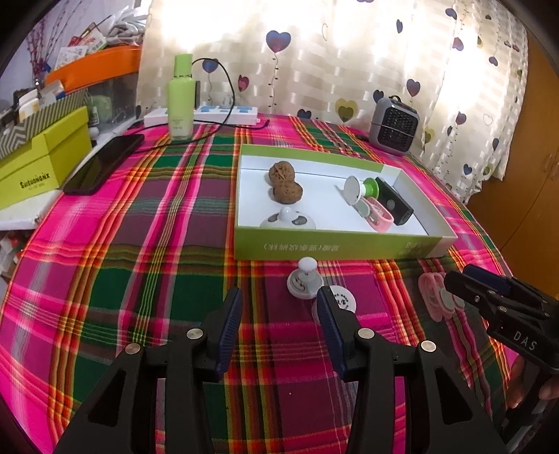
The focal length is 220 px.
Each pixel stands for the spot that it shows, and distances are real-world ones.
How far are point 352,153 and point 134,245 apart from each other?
378 mm

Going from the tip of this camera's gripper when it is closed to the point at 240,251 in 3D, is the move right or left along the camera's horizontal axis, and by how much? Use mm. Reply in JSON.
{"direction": "left", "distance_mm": 28}

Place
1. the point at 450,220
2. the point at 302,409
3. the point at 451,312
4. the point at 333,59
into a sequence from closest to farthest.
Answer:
the point at 302,409 < the point at 451,312 < the point at 450,220 < the point at 333,59

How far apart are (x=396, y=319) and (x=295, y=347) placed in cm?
8.7

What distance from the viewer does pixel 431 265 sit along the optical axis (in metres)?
0.194

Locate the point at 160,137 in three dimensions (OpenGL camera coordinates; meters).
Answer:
(-0.214, 0.182, -0.316)

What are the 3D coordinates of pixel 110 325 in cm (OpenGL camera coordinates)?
(-11.6, -6.0, -10.5)

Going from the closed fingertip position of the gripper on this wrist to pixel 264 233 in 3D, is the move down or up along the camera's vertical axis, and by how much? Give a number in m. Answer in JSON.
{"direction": "up", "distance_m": 0.038}

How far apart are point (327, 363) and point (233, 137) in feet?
1.147

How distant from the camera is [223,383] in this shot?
0.101m

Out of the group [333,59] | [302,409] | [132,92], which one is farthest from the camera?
[333,59]

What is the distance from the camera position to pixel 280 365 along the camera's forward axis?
0.114 metres

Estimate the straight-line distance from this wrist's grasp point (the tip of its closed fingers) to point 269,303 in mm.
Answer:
18

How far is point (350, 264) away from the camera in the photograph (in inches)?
7.04

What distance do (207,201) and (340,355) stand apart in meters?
0.185

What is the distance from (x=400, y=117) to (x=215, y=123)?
39.5 centimetres

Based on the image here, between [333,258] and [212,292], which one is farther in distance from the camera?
[333,258]

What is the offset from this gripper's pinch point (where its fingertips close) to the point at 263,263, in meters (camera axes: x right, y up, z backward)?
(-0.012, 0.015, -0.034)

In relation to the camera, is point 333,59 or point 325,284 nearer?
point 325,284

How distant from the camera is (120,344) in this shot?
9.9 centimetres

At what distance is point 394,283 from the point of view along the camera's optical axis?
0.561 feet

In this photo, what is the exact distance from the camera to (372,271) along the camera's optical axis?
0.177m

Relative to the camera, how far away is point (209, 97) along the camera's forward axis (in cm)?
47.6

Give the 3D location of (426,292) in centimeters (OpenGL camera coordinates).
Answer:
(13.6, -5.0, -16.1)

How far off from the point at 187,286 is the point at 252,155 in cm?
17.3

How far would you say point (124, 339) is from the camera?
10.2 cm
